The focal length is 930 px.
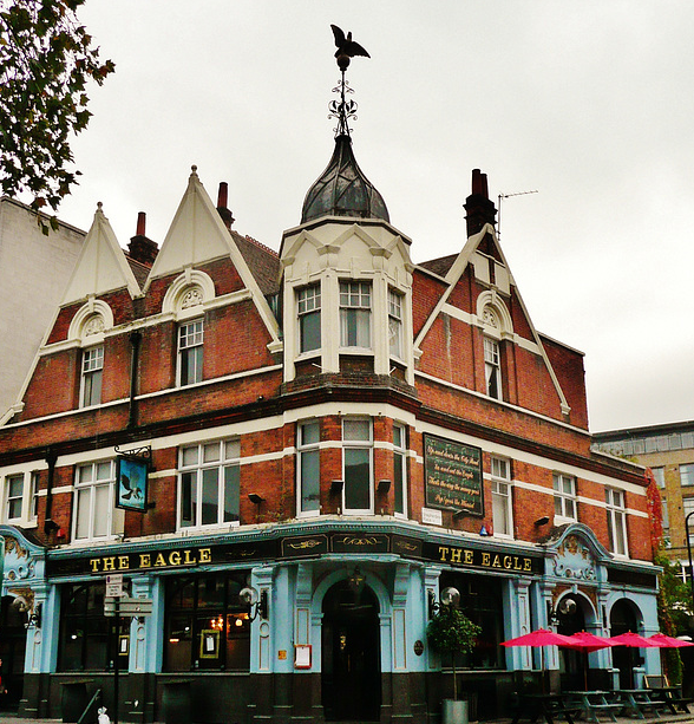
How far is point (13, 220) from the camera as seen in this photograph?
34204 mm

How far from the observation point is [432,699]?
23.2 meters

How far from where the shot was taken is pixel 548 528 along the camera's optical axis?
2973 centimetres

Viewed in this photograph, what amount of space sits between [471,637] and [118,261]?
16.2 meters

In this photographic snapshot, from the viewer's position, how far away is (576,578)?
2968 centimetres

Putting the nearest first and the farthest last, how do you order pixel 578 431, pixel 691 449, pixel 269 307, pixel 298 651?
pixel 298 651 → pixel 269 307 → pixel 578 431 → pixel 691 449

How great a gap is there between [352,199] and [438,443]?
7274mm

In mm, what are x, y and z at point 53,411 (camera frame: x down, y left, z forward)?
(1607, 9511, 30292)

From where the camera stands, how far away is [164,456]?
2676cm

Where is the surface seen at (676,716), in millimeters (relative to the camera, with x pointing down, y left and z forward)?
(10647, -9920, 28060)

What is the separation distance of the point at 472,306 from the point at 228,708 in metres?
13.9

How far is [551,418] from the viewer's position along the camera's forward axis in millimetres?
31900

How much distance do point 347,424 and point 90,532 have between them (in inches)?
377

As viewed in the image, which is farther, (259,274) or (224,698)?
(259,274)

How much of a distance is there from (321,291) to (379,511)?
588 cm

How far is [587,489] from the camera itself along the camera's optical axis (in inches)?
1288

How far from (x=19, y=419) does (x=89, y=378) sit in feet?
10.6

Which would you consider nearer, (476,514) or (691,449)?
(476,514)

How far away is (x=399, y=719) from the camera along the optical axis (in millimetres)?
22005

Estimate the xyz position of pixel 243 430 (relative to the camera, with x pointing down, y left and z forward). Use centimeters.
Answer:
(185, 279, 2528)

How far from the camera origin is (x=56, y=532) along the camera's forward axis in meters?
28.7

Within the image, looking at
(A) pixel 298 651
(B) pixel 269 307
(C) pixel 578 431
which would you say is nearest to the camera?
(A) pixel 298 651
